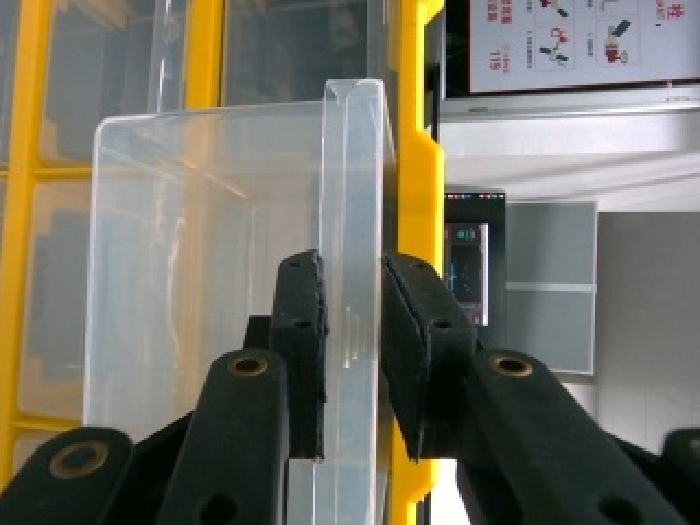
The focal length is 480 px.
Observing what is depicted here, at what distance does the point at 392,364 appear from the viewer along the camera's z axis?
3.45 inches

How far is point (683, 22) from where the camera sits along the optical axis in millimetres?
1302

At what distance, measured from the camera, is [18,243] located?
0.21 m

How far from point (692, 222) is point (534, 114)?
1.30 meters

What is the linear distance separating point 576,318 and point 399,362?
196.0 cm

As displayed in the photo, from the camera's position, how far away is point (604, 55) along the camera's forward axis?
1335 mm

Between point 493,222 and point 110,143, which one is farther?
point 493,222

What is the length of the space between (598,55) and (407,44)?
1.40 meters

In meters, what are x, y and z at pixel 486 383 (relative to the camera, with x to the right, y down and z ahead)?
(0.019, 0.017, 0.067)

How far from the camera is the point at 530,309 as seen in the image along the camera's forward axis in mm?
1856

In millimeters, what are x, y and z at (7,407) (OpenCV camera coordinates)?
(-159, 68, 207)

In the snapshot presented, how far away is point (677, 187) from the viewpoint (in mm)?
1643

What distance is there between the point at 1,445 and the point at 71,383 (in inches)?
1.67

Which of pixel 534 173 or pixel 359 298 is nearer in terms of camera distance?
pixel 359 298

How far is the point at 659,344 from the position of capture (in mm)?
2331

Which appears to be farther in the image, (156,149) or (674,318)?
(674,318)

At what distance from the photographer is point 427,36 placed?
22.4 centimetres

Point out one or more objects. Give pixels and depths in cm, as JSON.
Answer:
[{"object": "yellow organizer", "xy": [22, 165], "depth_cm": 21.7}]
